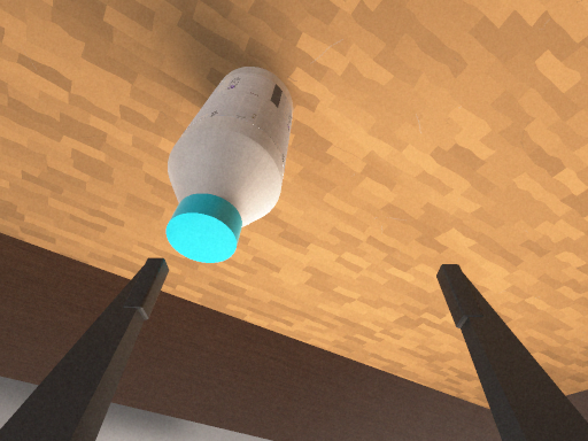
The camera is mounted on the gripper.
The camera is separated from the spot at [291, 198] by 294 mm.
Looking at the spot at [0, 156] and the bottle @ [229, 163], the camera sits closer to the bottle @ [229, 163].
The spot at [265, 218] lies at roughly 313 mm from the camera.
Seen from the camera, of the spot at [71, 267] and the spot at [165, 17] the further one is the spot at [71, 267].
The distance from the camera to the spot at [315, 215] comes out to 306 mm.
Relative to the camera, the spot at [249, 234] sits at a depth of 330 mm.
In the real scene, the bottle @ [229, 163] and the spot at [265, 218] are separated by 175 mm, point to point.
